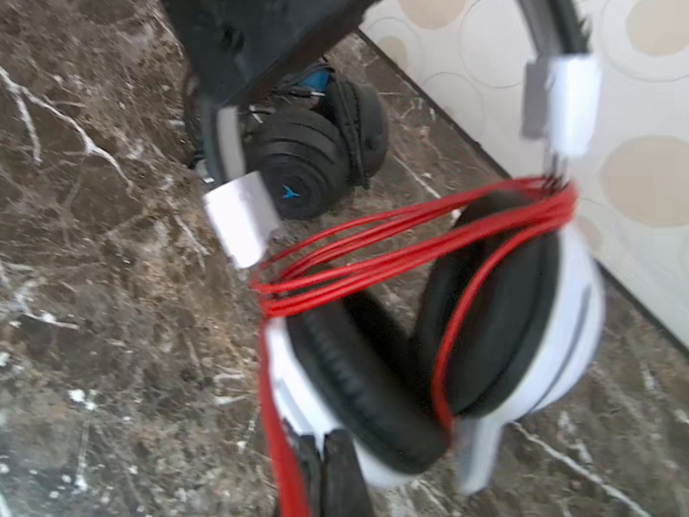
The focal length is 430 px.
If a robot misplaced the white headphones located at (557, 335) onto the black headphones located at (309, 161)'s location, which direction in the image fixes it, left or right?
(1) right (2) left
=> (1) right
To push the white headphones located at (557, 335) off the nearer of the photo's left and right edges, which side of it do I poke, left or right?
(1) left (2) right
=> (1) left
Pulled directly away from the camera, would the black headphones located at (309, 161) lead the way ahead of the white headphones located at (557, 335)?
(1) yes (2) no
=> (1) yes
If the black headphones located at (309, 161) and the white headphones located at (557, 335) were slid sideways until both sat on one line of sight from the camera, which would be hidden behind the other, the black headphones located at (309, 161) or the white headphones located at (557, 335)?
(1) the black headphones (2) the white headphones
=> (1) the black headphones
